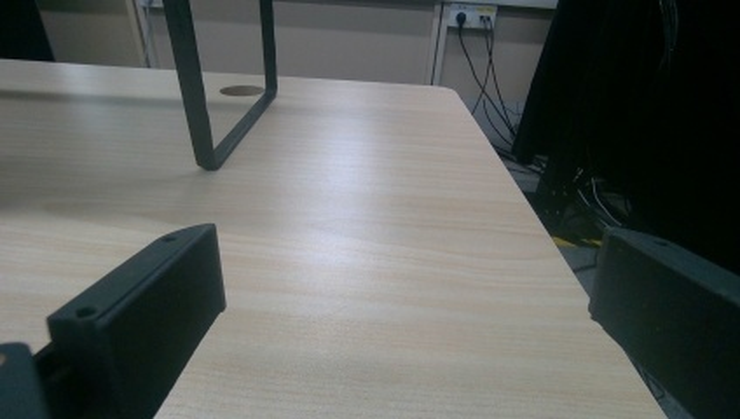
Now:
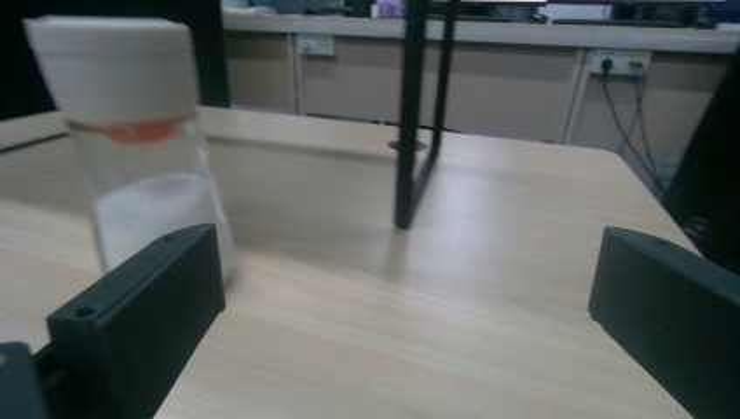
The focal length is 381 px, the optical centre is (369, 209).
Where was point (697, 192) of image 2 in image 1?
[538, 132]
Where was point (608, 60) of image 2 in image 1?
[461, 14]
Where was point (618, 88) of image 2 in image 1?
[472, 41]
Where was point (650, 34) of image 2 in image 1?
out of view
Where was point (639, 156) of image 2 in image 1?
[494, 104]
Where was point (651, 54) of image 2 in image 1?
[496, 9]
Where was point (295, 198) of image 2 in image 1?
[125, 157]
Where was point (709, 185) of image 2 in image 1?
[546, 125]
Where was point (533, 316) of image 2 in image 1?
[392, 245]
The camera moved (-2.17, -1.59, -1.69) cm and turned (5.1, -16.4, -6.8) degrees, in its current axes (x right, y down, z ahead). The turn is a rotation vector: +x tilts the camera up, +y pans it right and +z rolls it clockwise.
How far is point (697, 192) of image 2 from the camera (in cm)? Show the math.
Match in image 1: (538, 132)
Lens distortion: small
With the camera's turn undone = (538, 132) rotated by (-5.1, 16.4, 6.8) degrees = (697, 187)
Disparity in y = 187 − 192 = -5 px, too small to triangulate
Estimated depth ≈ 101.7 cm
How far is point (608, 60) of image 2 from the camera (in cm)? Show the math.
Match in image 1: (461, 14)
Lens distortion: small
With the camera's turn undone = (461, 14) rotated by (-5.1, 16.4, 6.8) degrees = (605, 53)
Disparity in y = 53 − 60 = -7 px, too small to triangulate
Estimated depth ≈ 131.0 cm
